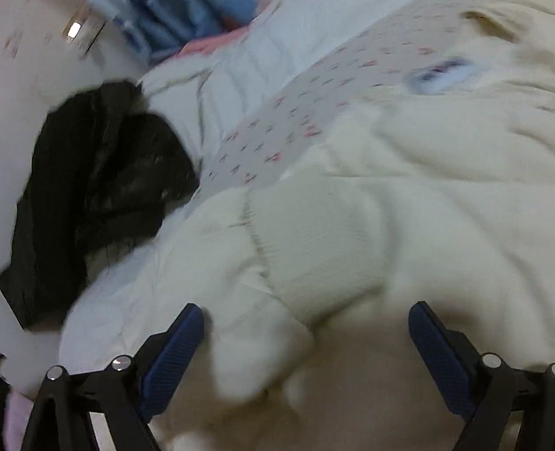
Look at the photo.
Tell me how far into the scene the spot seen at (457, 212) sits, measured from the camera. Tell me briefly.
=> Maybe 4.9 inches.
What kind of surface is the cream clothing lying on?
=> It is lying on a soft, pale fabric surface with a small scattered pattern, which looks like a bed.
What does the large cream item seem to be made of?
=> Soft fabric
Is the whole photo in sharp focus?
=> No, the photo looks soft, and parts of it are blurry.
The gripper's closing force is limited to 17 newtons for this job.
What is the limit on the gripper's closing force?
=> The closing force is limited to 17 newtons.
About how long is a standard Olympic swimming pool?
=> 50 metres
